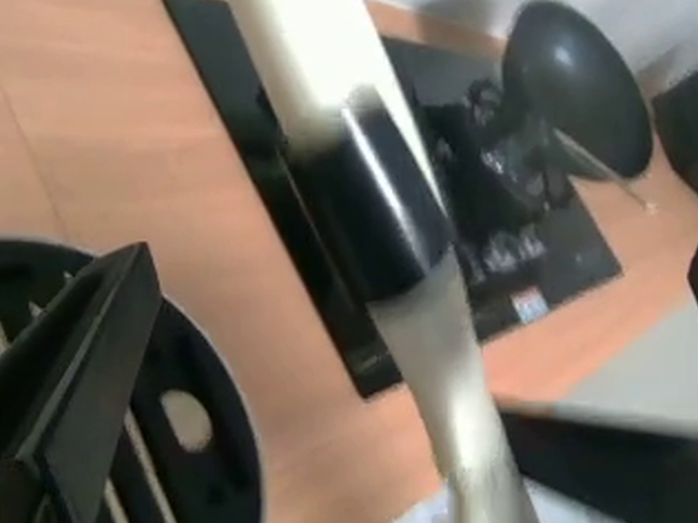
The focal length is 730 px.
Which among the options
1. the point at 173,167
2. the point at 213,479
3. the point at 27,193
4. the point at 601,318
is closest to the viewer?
the point at 213,479

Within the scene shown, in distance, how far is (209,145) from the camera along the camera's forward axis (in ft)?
1.899

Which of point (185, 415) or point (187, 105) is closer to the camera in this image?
point (185, 415)

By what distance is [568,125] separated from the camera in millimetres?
993

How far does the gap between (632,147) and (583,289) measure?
222 mm

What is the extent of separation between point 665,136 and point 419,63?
0.870 meters

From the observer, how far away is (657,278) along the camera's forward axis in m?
1.177

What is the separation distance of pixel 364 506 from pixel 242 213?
0.793 ft

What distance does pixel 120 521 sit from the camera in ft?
0.606

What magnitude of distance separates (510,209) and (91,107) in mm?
463

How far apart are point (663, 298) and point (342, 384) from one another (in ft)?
2.555

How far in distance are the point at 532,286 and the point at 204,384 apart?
0.662m

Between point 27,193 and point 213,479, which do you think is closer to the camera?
point 213,479

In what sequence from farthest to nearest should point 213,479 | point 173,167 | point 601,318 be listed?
point 601,318 → point 173,167 → point 213,479

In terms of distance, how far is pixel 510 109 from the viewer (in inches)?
32.07

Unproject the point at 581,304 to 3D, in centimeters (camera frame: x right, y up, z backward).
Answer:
(30.2, -5.6, -91.9)

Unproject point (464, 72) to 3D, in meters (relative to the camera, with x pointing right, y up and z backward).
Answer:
(0.160, 0.259, -0.995)

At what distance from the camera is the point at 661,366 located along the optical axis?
1602 millimetres

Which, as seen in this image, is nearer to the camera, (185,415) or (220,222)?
(185,415)

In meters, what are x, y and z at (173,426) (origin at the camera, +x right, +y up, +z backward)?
(-0.051, -0.048, -0.211)

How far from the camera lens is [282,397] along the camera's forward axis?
0.514 metres

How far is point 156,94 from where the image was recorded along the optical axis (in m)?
0.562

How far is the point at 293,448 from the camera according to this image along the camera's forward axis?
19.67 inches
